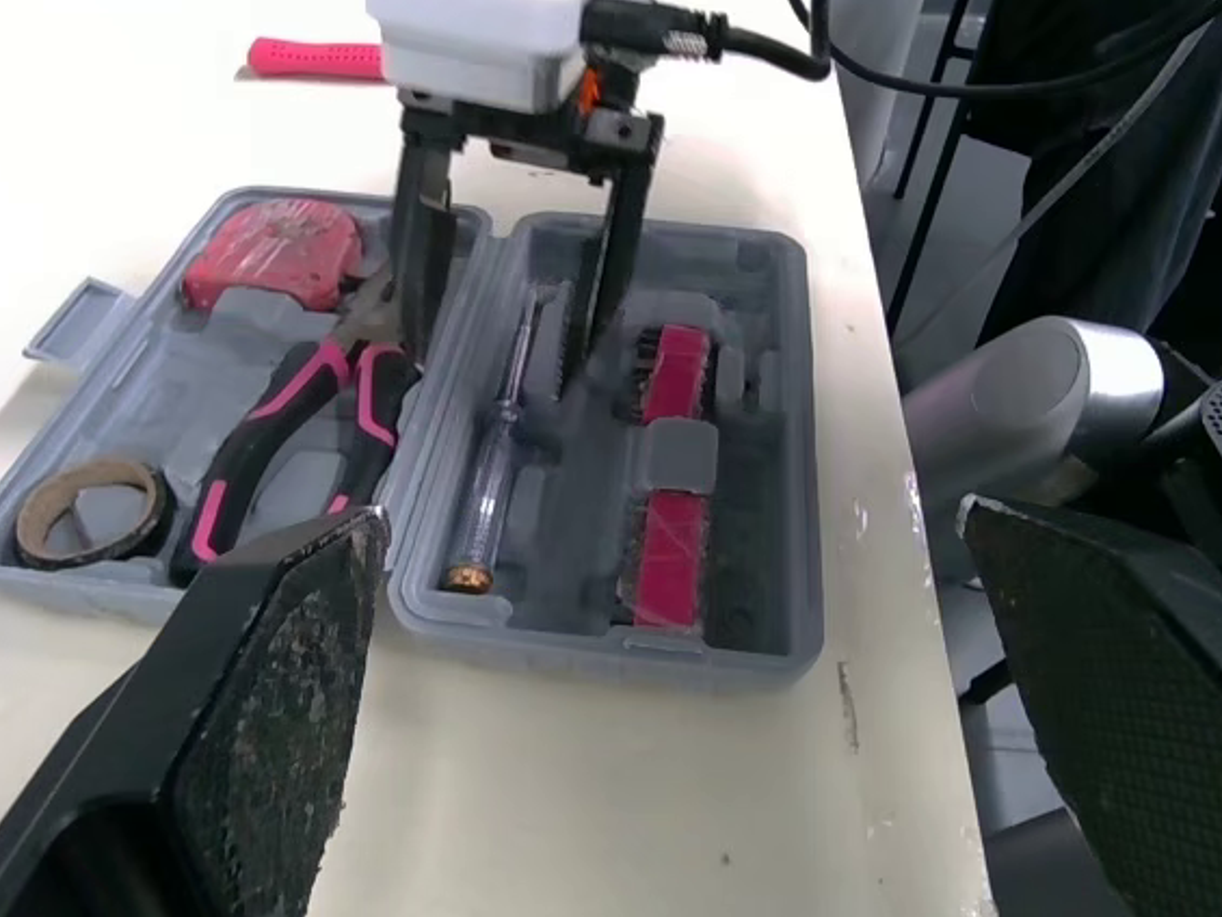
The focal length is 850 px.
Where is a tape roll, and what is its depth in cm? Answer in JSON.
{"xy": [50, 498], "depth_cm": 24.8}
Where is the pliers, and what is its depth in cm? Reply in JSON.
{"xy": [364, 353], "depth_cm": 28.3}
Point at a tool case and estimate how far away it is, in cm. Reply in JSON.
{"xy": [171, 375], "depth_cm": 28.9}
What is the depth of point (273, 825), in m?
0.07
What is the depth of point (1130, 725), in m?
0.07
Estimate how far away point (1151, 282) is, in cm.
81.3
